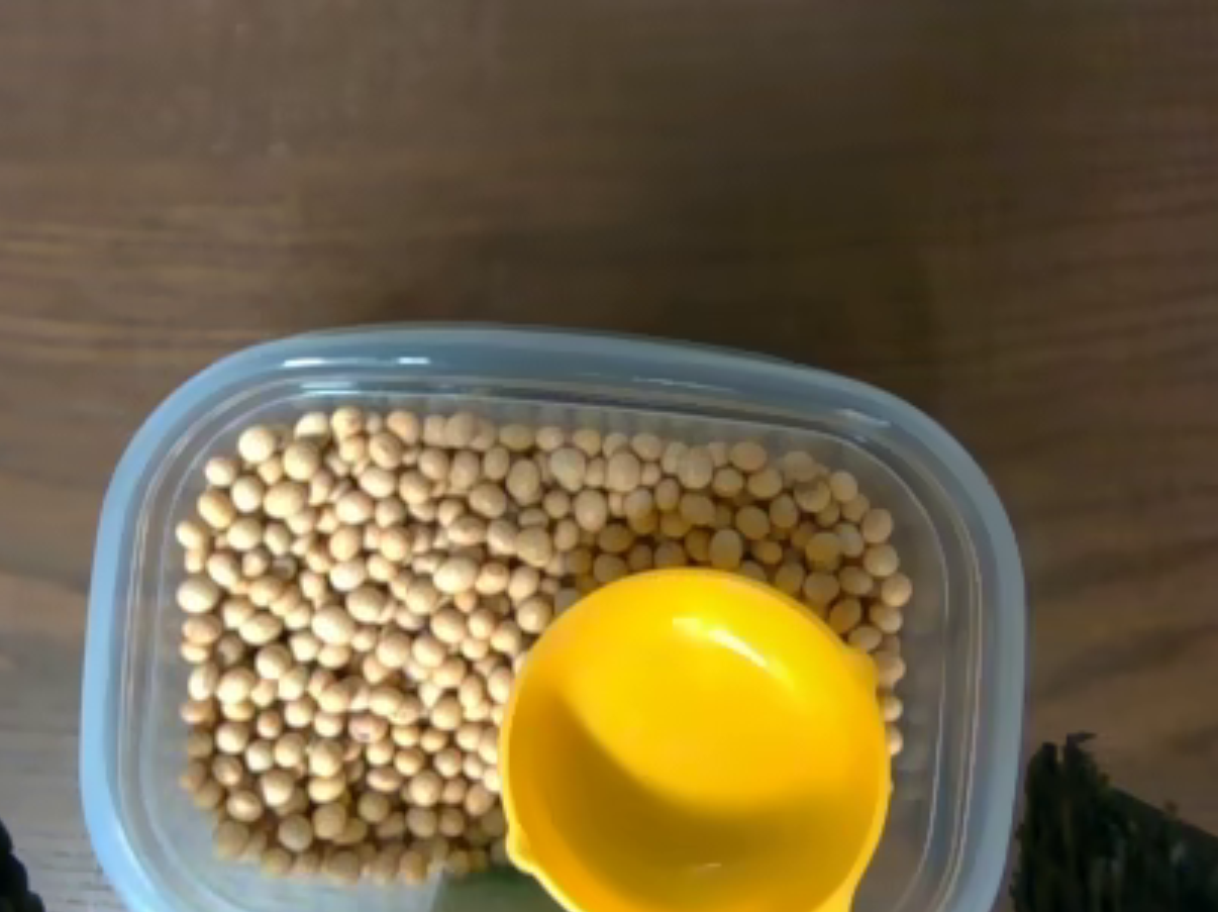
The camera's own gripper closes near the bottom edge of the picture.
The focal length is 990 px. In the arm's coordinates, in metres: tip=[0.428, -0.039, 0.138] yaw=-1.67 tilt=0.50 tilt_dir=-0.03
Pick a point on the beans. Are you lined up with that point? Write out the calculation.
Beans: at (383, 637)
Spot straight below the gripper: (510, 768)
Error right in the image ≈ -0.025 m
Error up in the image ≈ 0.023 m
Image right, in the arm's axes = (cos(yaw), sin(yaw)) = (cos(-1.67), sin(-1.67)) = (-0.099, -0.995)
Image up, in the arm's axes = (-sin(yaw), cos(yaw)) = (0.995, -0.099)
Move = error right * image right + error up * image up = -0.025 * (-0.099, -0.995) + 0.023 * (0.995, -0.099) = (0.025, 0.023) m
Goal = tip + move = (0.428, -0.039) + (0.025, 0.023) = (0.453, -0.016) m
Length of the move = sqrt(0.025^2 + 0.023^2) = 0.034 m
Lined up (within 0.02 m)? 0.034 >= 0.02, so no
